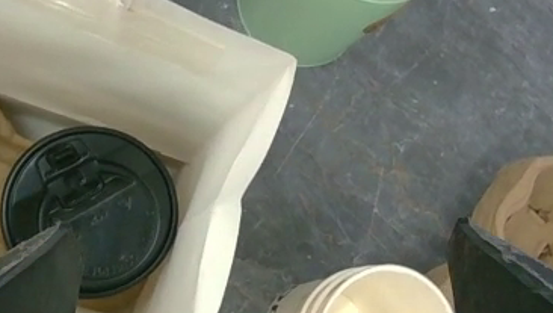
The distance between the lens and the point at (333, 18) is 43 centimeters.
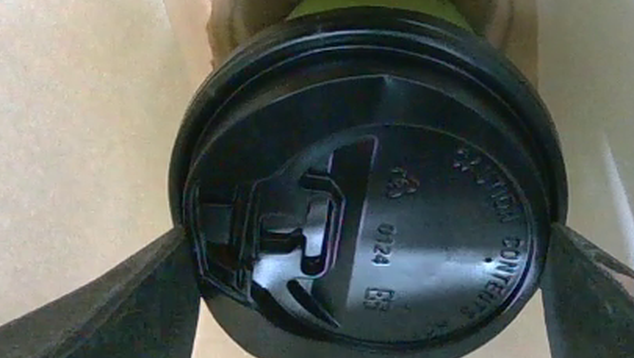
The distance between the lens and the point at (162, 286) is 12 centimeters.
